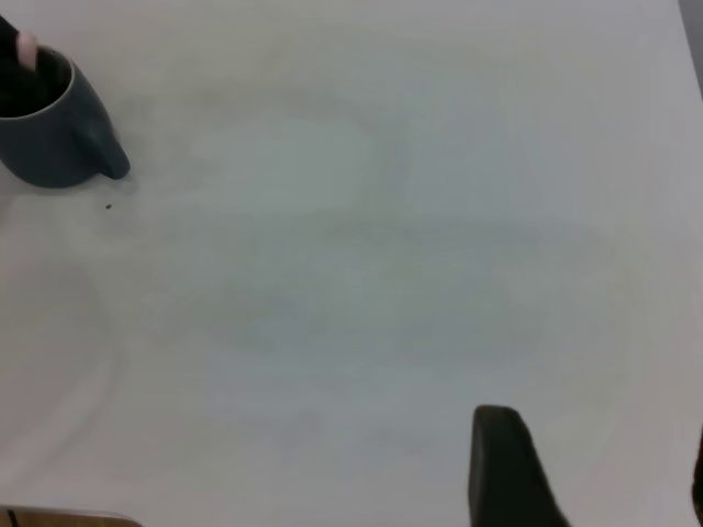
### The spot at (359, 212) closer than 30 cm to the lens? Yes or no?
no

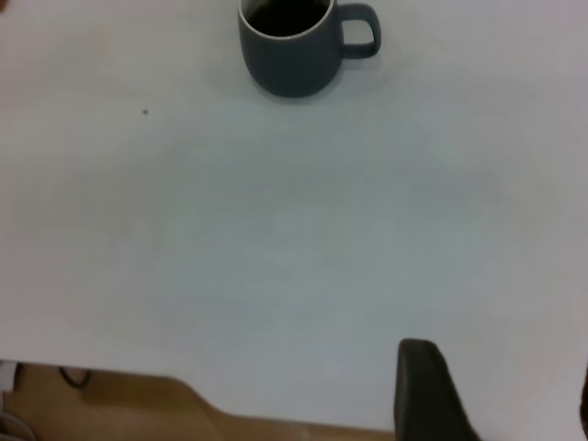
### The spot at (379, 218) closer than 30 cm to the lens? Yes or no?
no

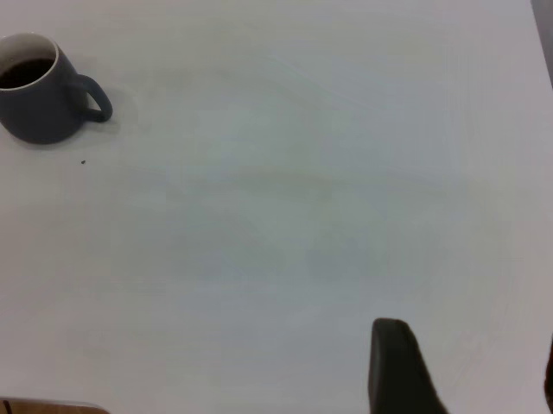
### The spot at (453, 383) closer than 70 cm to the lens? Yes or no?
yes

